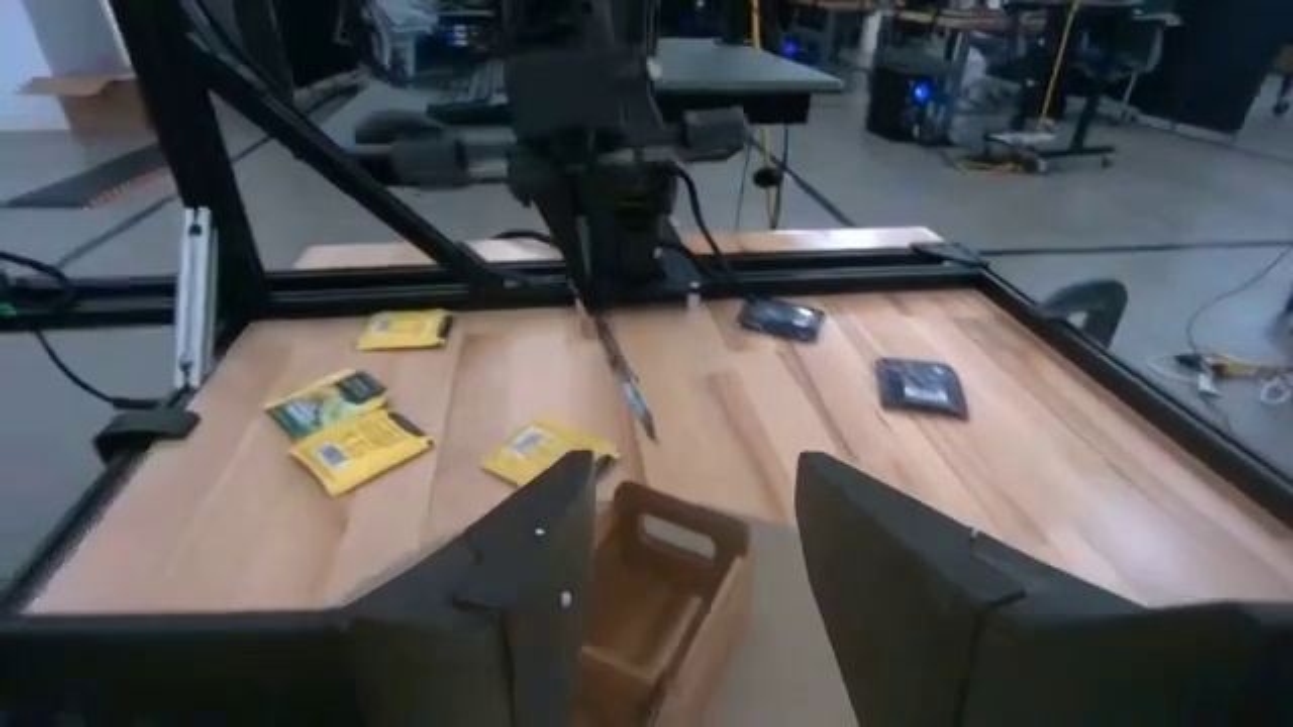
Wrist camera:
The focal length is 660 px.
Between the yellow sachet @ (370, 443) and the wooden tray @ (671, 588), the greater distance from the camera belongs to the yellow sachet.
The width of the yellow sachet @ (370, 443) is 0.069 m.
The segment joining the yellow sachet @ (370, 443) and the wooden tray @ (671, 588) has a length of 0.235 m.
